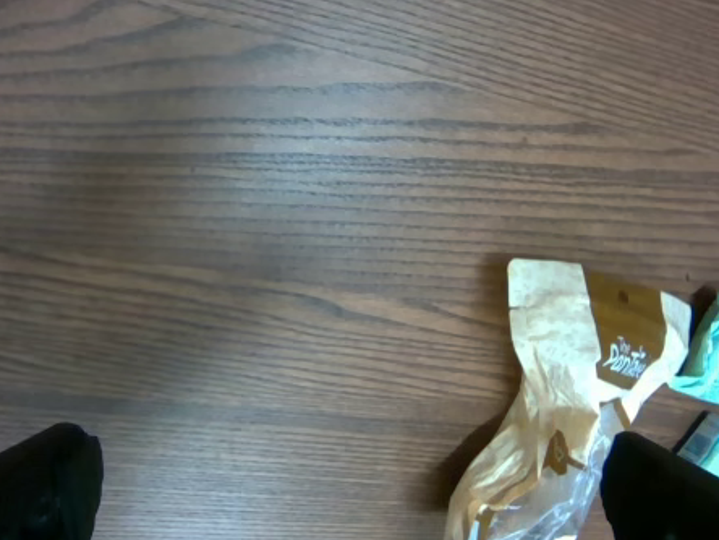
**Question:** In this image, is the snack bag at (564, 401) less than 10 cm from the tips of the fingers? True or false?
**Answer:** False.

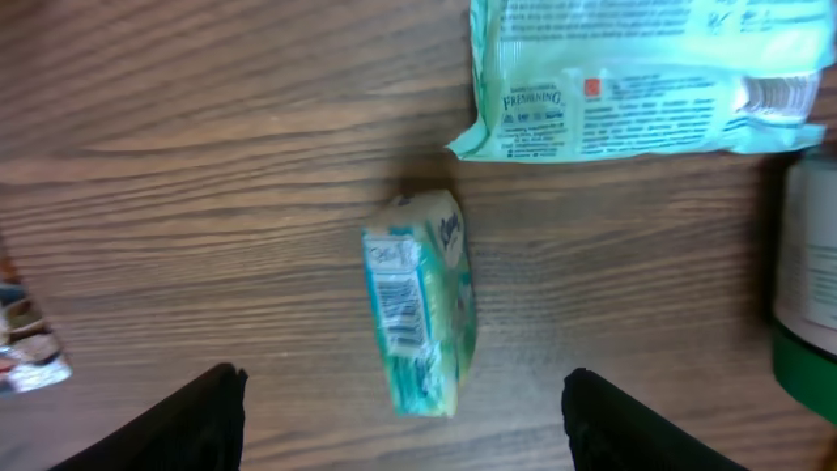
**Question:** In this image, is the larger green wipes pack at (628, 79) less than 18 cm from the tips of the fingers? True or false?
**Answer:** True.

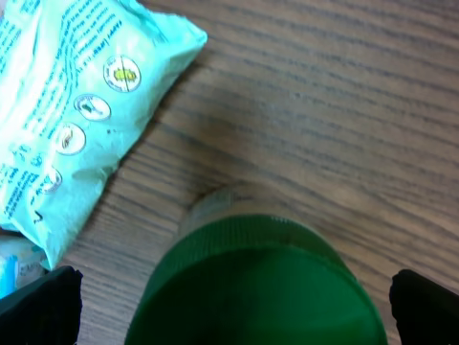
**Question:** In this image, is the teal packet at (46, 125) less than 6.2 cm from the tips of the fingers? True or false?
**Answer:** False.

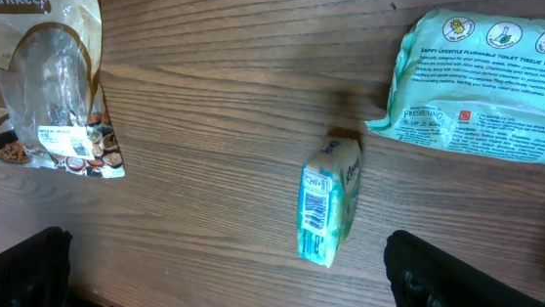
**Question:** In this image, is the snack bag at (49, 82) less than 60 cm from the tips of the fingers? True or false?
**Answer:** True.

